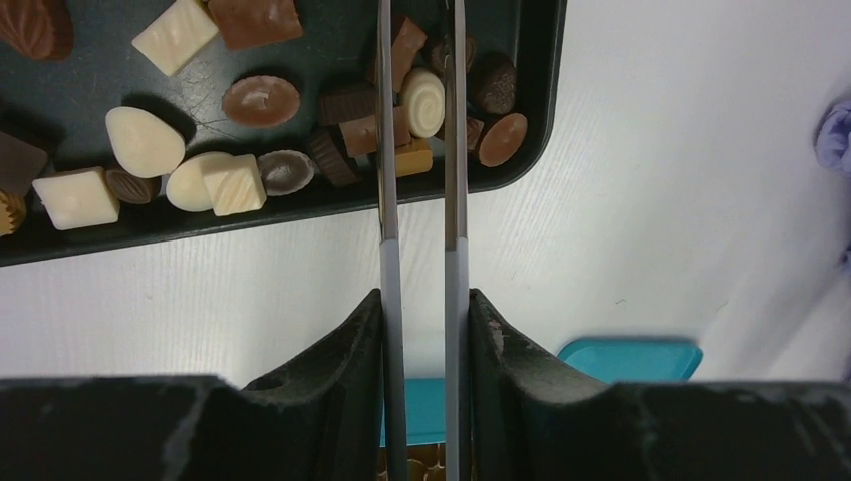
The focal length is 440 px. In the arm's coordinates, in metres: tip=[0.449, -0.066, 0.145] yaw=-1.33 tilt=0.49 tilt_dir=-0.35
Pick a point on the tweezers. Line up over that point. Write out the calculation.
Tweezers: pixel (456, 268)
Where the gripper would land: (370, 184)
Offset right in the image ~ 0.004 m
Offset up in the image ~ 0.022 m, after correcting for the viewing angle (in raw pixels, the point is below the landing spot)
Image right, in the arm's axes = (cos(yaw), sin(yaw)) = (cos(-1.33), sin(-1.33)) = (0.238, -0.971)
Image up, in the arm's axes = (-sin(yaw), cos(yaw)) = (0.971, 0.238)
Move = offset right * image right + offset up * image up = 0.004 * (0.238, -0.971) + 0.022 * (0.971, 0.238) = (0.022, 0.001) m
New position = tip + move = (0.449, -0.066) + (0.022, 0.001) = (0.471, -0.065) m
Distance to move = sqrt(0.022**2 + 0.001**2) = 0.022 m
Lined up before the move (within 0.02 m)? 0.022 >= 0.02, so no
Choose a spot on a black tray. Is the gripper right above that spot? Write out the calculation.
Black tray: pixel (60, 95)
Where the gripper would land: (370, 184)
Offset right in the image ~ -0.139 m
Offset up in the image ~ 0.055 m
Image right, in the arm's axes = (cos(yaw), sin(yaw)) = (cos(-1.33), sin(-1.33)) = (0.238, -0.971)
Image up, in the arm's axes = (-sin(yaw), cos(yaw)) = (0.971, 0.238)
Move = offset right * image right + offset up * image up = -0.139 * (0.238, -0.971) + 0.055 * (0.971, 0.238) = (0.020, 0.148) m
New position = tip + move = (0.449, -0.066) + (0.020, 0.148) = (0.469, 0.082) m
Distance to move = sqrt(0.020**2 + 0.148**2) = 0.149 m
Lined up (within 0.02 m)? 0.149 >= 0.02, so no
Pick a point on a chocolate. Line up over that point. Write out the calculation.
Chocolate: pixel (261, 100)
Where the gripper would land: (370, 184)
Offset right in the image ~ -0.050 m
Offset up in the image ~ 0.049 m
Image right, in the arm's axes = (cos(yaw), sin(yaw)) = (cos(-1.33), sin(-1.33)) = (0.238, -0.971)
Image up, in the arm's axes = (-sin(yaw), cos(yaw)) = (0.971, 0.238)
Move = offset right * image right + offset up * image up = -0.050 * (0.238, -0.971) + 0.049 * (0.971, 0.238) = (0.036, 0.060) m
New position = tip + move = (0.449, -0.066) + (0.036, 0.060) = (0.485, -0.006) m
Distance to move = sqrt(0.036**2 + 0.060**2) = 0.070 m
Lined up before the move (within 0.02 m)? 0.070 >= 0.02, so no
